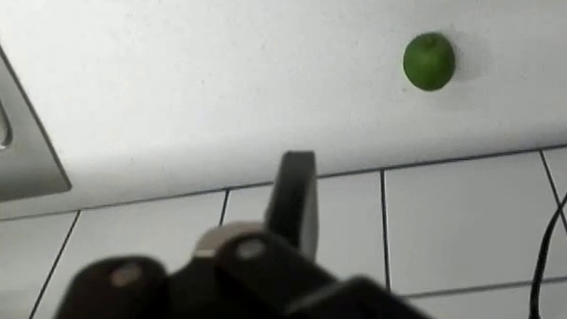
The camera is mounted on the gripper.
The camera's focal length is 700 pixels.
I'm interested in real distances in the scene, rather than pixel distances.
The distance of the spot at (515, 94) from the spot at (146, 64) is about 43 cm.
The distance of the spot at (142, 108) from the spot at (408, 221) is about 34 cm.
The distance of the spot at (350, 0) from the spot at (474, 34) is about 15 cm.
From the look of it, the spot at (515, 94) is 81 cm from the camera.
The range from the camera to the spot at (474, 34) is 76 cm.
The spot at (408, 221) has a depth from the camera of 82 cm.
Measured from the camera, the spot at (142, 108) is 87 cm away.
From where the picture was taken, the spot at (5, 15) is about 80 cm away.
